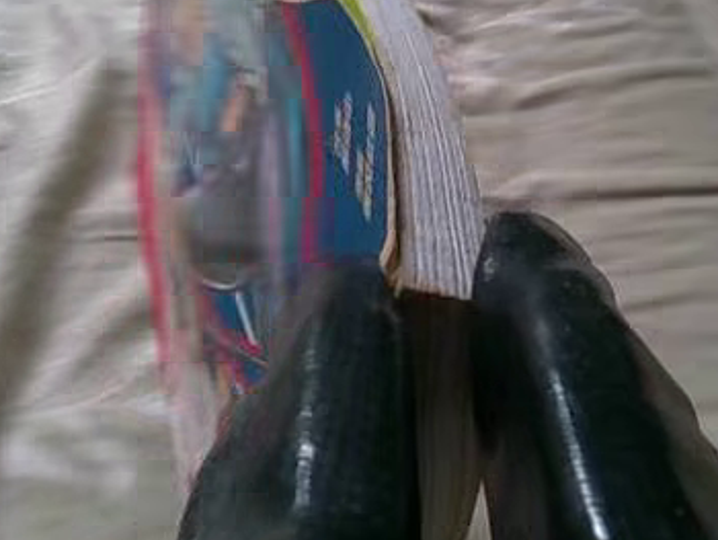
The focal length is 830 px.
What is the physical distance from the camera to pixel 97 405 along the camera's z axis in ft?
1.117

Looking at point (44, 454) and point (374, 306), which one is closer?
point (374, 306)

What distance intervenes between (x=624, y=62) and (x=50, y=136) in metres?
0.292

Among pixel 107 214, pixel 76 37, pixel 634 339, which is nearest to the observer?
pixel 634 339

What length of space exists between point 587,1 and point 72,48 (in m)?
0.282

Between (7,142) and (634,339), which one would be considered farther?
(7,142)

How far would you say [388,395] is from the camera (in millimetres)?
66

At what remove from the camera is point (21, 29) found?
0.473 metres

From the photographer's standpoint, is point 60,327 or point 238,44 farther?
point 60,327

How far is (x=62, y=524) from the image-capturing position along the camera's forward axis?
0.316m

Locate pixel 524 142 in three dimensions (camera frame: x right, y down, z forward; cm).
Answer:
(7.9, -6.1, 38.8)

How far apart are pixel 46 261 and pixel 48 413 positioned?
0.243ft

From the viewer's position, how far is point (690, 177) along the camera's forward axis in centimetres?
36.1

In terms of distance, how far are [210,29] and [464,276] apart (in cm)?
12.7

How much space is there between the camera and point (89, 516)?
1.040 feet

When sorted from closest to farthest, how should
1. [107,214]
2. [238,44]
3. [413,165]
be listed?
[413,165] < [238,44] < [107,214]

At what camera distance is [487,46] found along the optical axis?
0.425 m

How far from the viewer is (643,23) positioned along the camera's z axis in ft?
1.361

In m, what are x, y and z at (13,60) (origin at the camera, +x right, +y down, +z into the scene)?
(-0.191, -0.117, 0.461)

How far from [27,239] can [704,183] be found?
1.011ft

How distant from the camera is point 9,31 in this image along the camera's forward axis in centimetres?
47.3

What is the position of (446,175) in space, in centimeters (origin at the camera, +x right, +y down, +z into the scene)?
(1.0, -1.1, 9.5)
